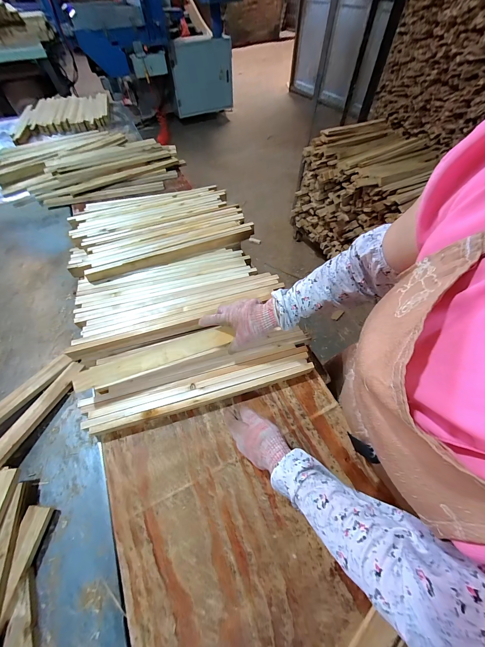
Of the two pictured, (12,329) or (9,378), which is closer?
(9,378)

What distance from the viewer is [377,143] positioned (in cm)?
130.6

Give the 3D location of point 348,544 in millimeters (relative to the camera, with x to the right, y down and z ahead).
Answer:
(126, 262, 286)

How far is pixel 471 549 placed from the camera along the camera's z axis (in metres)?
0.172

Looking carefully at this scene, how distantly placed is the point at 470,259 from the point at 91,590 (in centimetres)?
66.6

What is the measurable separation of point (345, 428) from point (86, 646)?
0.541 metres

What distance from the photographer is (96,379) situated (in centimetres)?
47.2

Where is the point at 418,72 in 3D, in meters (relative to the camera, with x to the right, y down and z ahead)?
(1.157, -1.643, 1.578)

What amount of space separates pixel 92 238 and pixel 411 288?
2.723 ft

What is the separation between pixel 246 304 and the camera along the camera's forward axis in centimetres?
51.6

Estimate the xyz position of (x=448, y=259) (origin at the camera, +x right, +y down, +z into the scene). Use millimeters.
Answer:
(174, -55, 204)

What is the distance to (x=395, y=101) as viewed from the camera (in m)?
1.769

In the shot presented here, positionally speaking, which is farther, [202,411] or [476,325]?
[202,411]

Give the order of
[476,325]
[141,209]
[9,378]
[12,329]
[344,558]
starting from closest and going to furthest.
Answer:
1. [476,325]
2. [344,558]
3. [9,378]
4. [12,329]
5. [141,209]

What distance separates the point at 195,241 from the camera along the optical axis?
0.734m

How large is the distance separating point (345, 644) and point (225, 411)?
1.252 ft

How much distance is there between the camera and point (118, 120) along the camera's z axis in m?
1.523

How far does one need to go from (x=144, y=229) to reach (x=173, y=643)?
894 mm

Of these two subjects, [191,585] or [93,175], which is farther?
[93,175]

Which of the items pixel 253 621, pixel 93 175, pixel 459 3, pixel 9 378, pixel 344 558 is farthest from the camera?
pixel 459 3

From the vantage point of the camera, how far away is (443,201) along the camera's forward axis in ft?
0.747

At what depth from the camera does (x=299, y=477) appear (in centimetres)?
36.5

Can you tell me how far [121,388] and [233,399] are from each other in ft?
0.812
